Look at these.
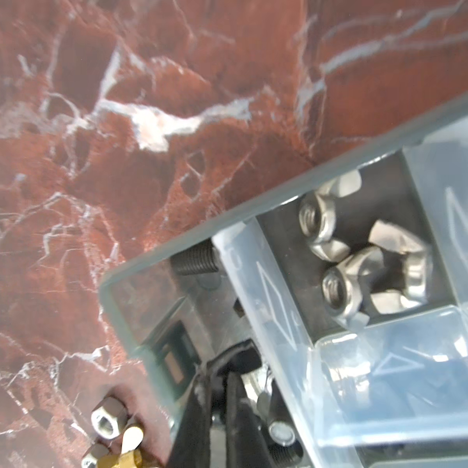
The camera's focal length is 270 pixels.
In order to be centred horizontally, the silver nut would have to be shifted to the right.
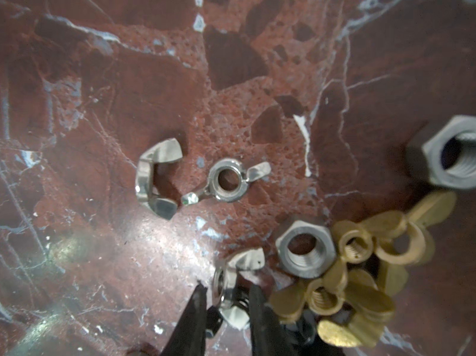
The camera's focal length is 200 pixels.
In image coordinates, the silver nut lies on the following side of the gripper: right.
